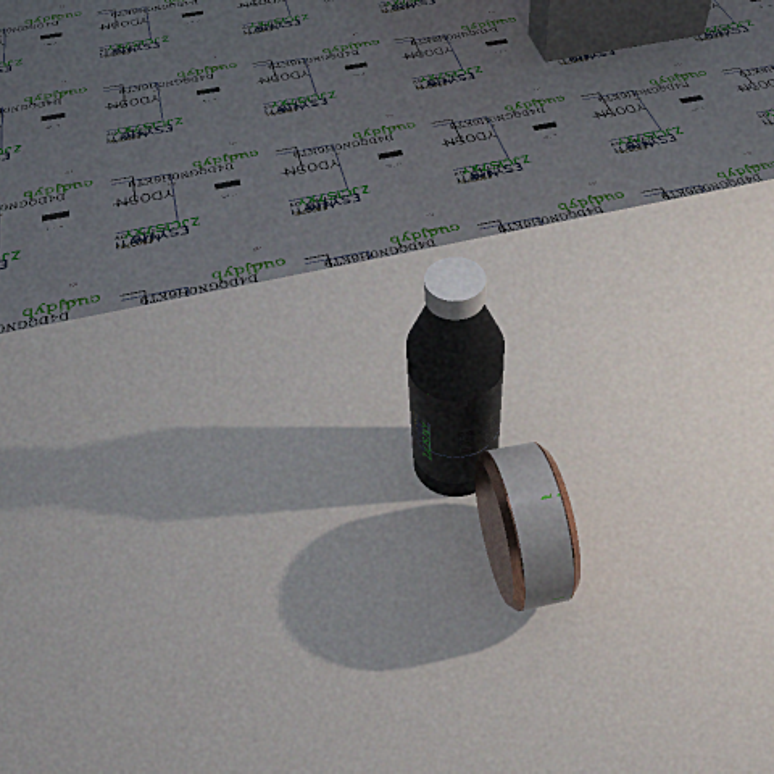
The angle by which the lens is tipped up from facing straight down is 39°.
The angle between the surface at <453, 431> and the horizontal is 90°.
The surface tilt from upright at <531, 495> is 80°.
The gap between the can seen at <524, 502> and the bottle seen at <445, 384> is 9 millimeters.
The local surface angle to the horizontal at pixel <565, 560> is 57°.
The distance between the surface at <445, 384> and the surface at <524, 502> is 71 millimeters.
